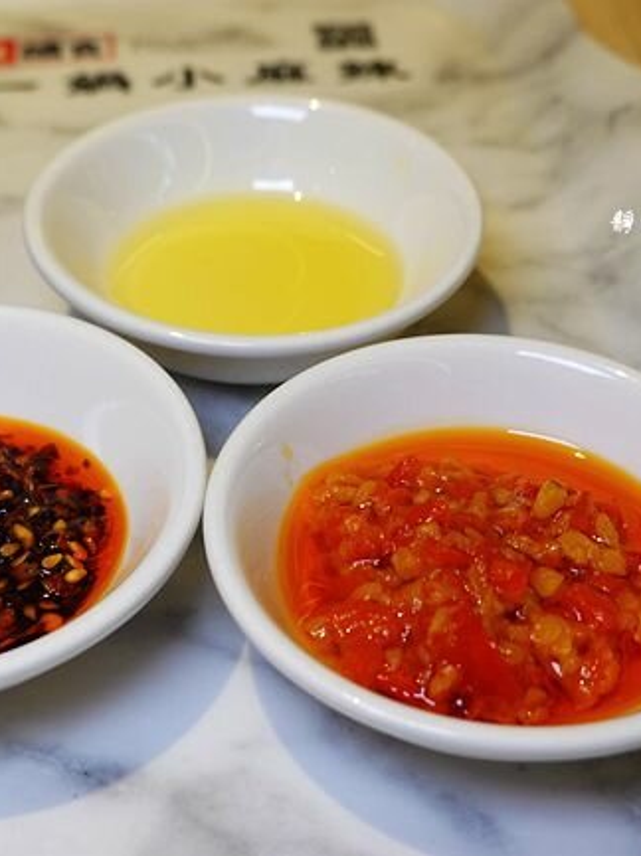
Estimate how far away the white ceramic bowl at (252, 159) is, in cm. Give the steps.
Endpoints: (23, 239), (482, 239)
True size ≈ 10.1 cm
Apparent size = 482 − 23 = 459 px
Focal length ≈ 1570 px
Depth = focal length × true size / apparent size = 1570 × 10.1 / 459 = 34.5 cm
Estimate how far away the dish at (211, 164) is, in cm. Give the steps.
Endpoints: (23, 233), (482, 233)
True size ≈ 10.1 cm
Apparent size = 482 − 23 = 459 px
Depth = focal length × true size / apparent size = 1570 × 10.1 / 459 = 34.5 cm
